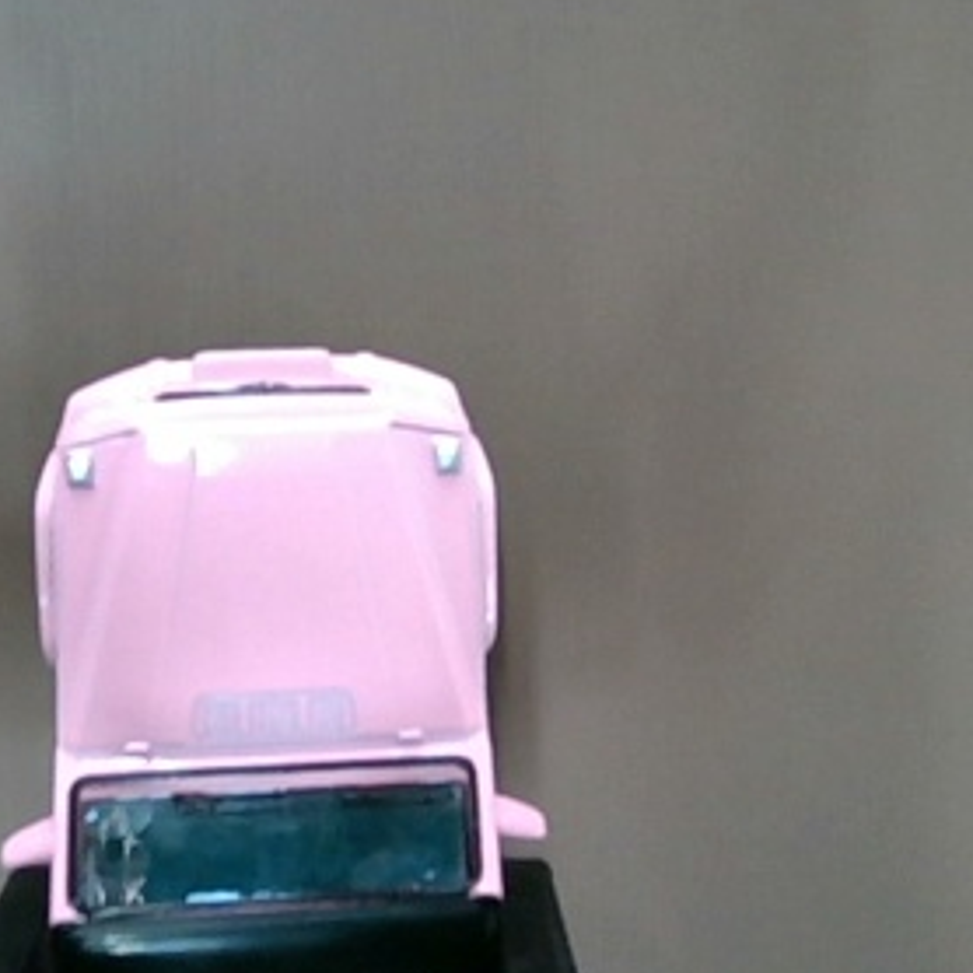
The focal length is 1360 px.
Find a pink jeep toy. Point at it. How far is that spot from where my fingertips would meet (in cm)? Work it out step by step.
Where the fingertips would meet: at (282, 934), depth ≈ 16.4 cm
Pink jeep toy: at (267, 526), depth ≈ 13.9 cm
Ahead = object depth − fingertip depth = 13.9 − 16.4 = -2.5 cm
Right of the fingertips ≈ 0.0 cm
Down from the fingertips ≈ -5.1 cm
Distance = √(ahead² + right² + down²) = √((-2.5)² + 0.0² + (-5.1)²) = 5.7 cm
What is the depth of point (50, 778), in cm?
16.9
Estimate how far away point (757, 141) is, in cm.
17.1
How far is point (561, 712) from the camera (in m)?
0.17
